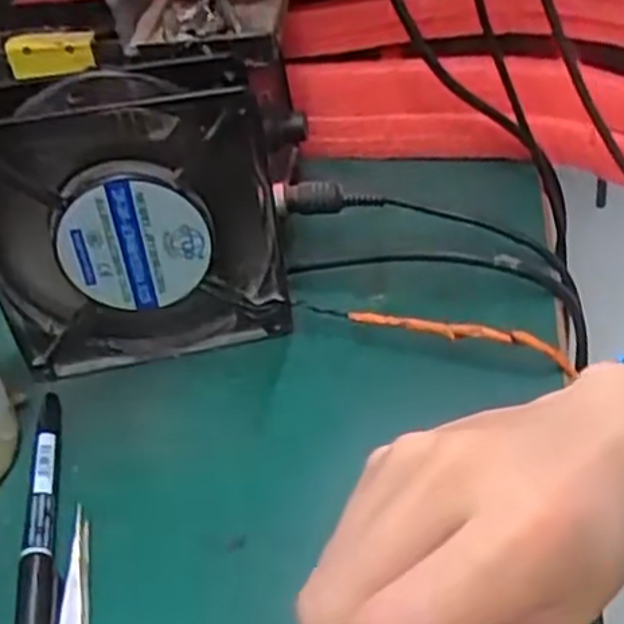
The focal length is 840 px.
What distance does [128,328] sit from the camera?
1.339ft

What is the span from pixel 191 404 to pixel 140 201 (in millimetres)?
88

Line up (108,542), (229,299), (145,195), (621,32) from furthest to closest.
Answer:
1. (621,32)
2. (229,299)
3. (145,195)
4. (108,542)

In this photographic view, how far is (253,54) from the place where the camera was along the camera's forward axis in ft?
1.339

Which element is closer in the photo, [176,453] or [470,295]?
[176,453]

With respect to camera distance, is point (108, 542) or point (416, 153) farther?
point (416, 153)

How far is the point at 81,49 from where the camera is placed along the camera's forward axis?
1.363 ft

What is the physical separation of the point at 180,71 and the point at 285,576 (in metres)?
0.207

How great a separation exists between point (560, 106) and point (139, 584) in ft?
1.211

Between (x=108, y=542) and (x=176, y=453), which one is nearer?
(x=108, y=542)

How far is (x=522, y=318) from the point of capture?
1.377 ft

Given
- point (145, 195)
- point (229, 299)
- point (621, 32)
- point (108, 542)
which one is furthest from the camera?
point (621, 32)

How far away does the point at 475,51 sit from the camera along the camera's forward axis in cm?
51.3

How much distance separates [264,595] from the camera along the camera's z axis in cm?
30.1

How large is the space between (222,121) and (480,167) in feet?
0.736

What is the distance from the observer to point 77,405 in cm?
38.3

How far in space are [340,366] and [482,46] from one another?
0.772ft

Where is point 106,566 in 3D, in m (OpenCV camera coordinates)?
(-0.074, 0.093, 0.308)

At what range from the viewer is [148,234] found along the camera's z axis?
36.3 cm

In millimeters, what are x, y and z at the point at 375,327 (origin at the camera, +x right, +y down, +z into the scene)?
(30, 8, 392)

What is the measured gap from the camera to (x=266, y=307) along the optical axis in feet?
1.299

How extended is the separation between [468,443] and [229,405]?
0.594ft

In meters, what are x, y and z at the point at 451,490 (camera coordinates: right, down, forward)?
(0.034, 0.043, 0.199)
